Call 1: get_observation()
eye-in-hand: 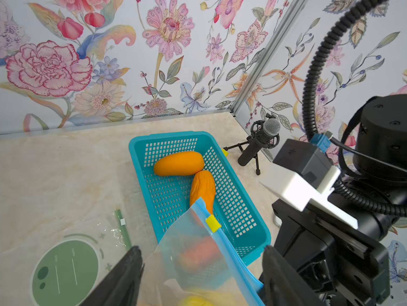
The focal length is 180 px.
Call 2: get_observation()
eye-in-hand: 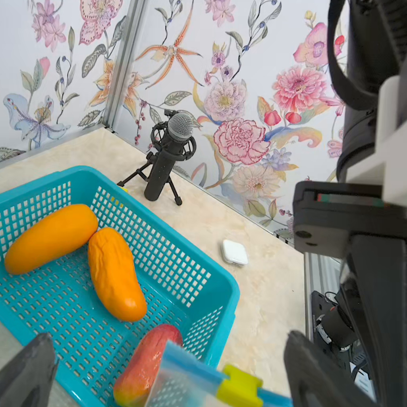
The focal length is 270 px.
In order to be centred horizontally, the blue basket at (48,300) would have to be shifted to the right.
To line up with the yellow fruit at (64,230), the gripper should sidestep left.
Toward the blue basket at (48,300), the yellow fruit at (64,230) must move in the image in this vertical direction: down.
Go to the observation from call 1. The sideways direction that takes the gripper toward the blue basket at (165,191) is left.
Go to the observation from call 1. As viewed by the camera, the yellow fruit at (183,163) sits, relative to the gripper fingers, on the left.
